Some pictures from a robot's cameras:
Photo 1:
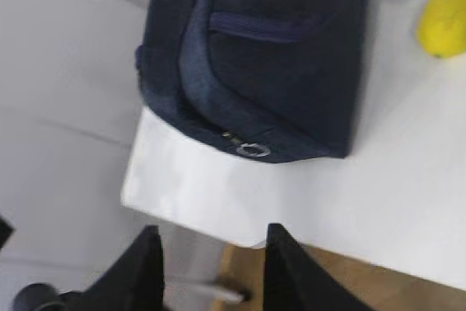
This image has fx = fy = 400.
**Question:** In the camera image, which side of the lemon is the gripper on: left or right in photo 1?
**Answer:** left

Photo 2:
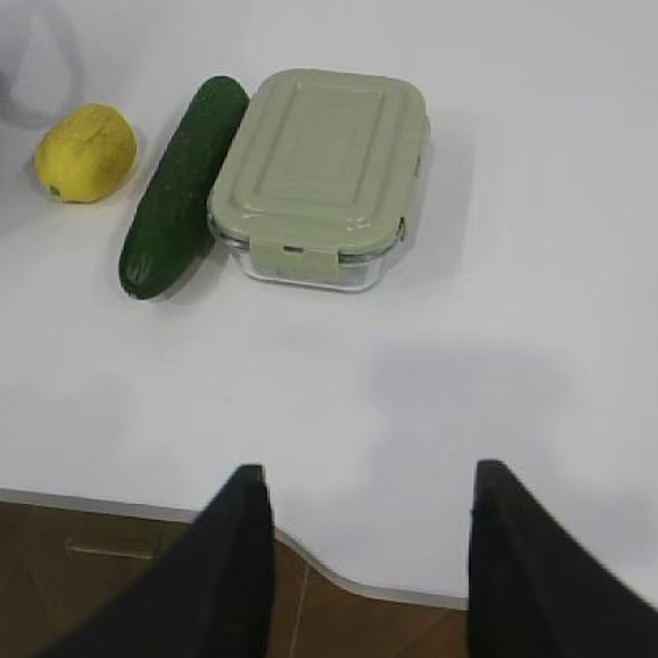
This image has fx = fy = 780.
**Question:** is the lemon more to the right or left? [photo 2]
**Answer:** left

